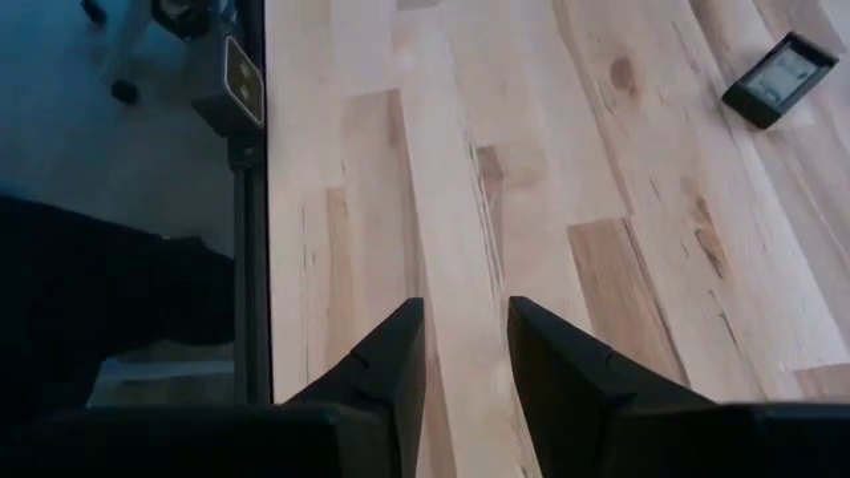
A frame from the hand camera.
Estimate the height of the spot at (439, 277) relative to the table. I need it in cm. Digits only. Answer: 0.0
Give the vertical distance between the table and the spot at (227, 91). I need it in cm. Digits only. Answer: 5.1
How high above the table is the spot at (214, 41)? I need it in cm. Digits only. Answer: 5.4
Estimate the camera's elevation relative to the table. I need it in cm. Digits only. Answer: 25.0
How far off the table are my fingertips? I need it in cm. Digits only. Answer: 14.1
